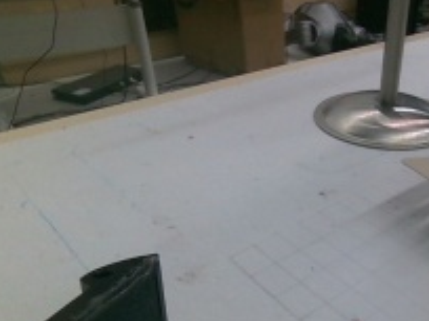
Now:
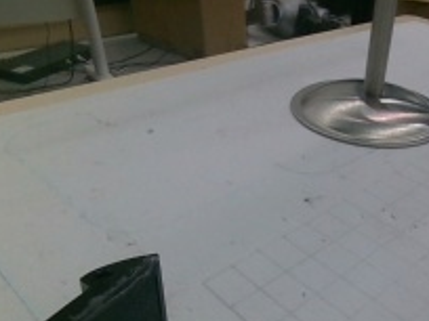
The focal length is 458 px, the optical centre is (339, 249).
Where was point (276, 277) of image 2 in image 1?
[290, 255]
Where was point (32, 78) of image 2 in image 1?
[90, 99]
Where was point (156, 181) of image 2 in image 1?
[194, 178]
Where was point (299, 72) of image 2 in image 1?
[324, 85]
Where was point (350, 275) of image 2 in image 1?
[353, 254]
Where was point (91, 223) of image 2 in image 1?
[140, 210]
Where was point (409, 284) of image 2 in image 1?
[404, 262]
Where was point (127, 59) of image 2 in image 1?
[174, 80]
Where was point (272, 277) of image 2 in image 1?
[287, 254]
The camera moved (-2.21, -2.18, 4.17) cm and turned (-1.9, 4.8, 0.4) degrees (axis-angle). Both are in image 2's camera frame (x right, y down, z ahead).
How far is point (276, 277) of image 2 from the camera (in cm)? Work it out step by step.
Match in image 1: (290, 255)
Lens distortion: small
Without the rotation = (290, 255) rotated by (1.9, -4.8, -0.4) degrees = (251, 240)
Parallax in y = 240 − 277 = -37 px
Pixels from centre = 240 − 249 = -9 px
Depth = (focal length × move down − pixels from centre × move ahead) / parallax = (458 × (-2.18) − (-9) × 4.17) / (-37) = (-998.44 − (-37.53)) / (-37) = -960.91 / (-37) = 26.0 cm
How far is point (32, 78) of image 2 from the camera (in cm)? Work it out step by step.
Match in image 1: (90, 99)
Lens distortion: small
Without the rotation = (90, 99) rotated by (1.9, -4.8, -0.4) degrees = (33, 76)
Parallax in y = 76 − 78 = -2 px, too small to triangulate
Depth ≈ 171.7 cm
